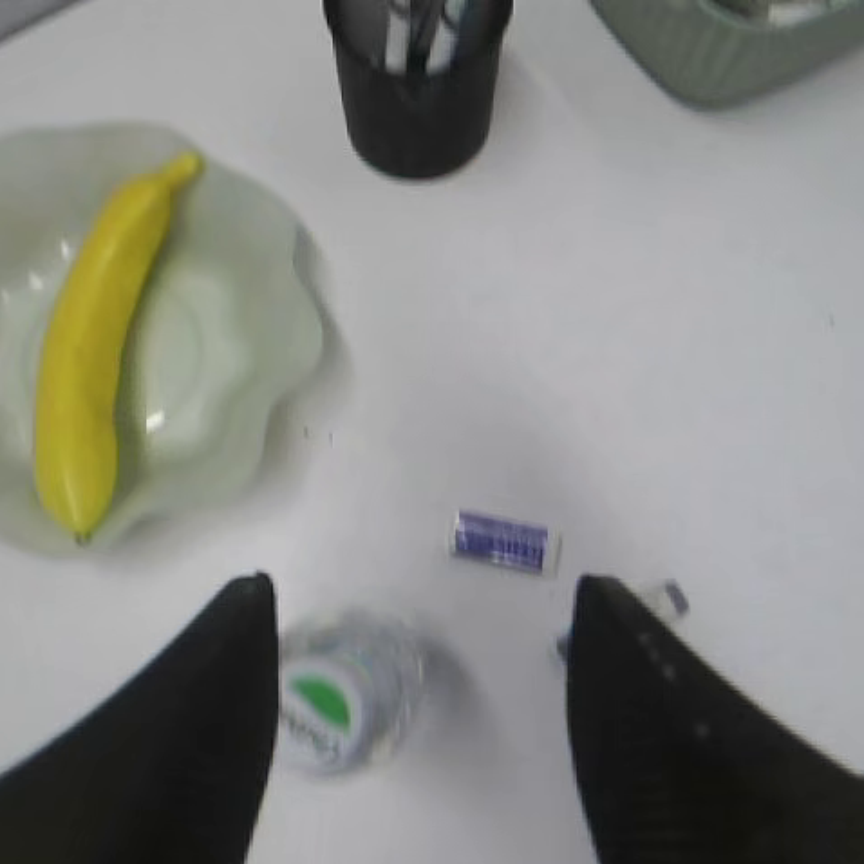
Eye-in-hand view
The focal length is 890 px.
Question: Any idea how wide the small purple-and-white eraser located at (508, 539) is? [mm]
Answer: Just about 23 mm.

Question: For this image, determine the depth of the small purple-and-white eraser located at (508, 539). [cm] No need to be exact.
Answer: The camera is 42 cm from the small purple-and-white eraser located at (508, 539).

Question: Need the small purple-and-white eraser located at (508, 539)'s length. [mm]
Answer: I'd say 53 mm.

